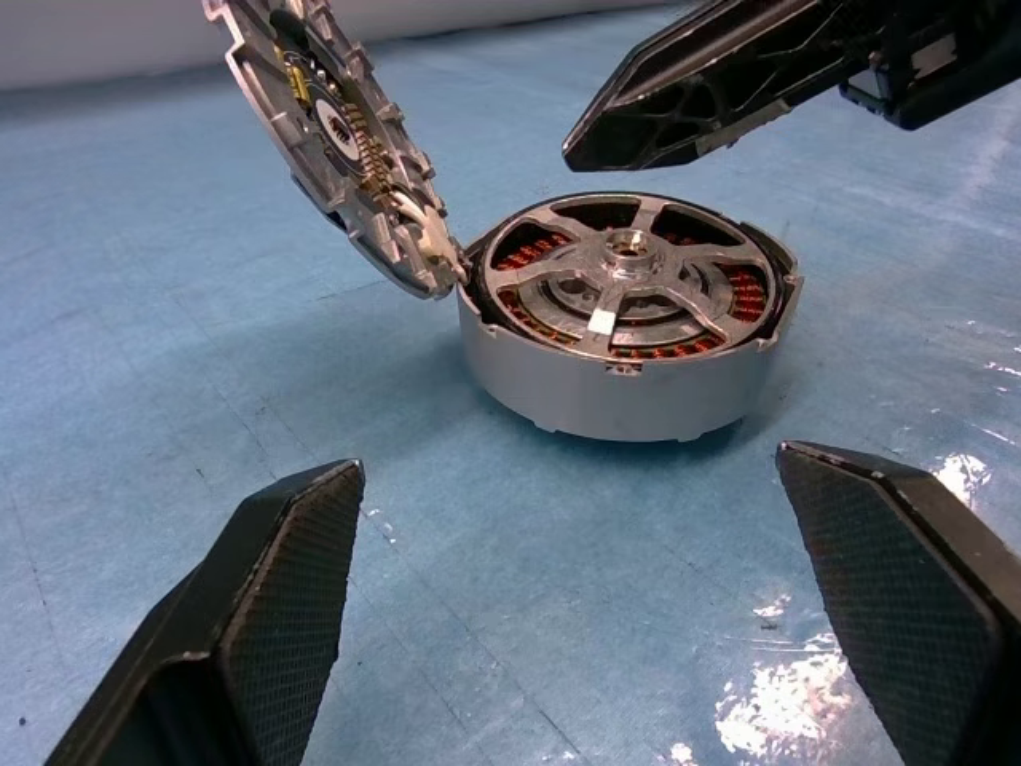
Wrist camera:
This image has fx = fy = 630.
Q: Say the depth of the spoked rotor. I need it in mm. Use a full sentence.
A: As far as I can tell, the spoked rotor is 164 millimeters from the camera.
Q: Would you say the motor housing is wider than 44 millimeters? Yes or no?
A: Yes
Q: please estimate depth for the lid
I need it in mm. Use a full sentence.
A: Measured from the camera, the lid is 145 millimeters away.
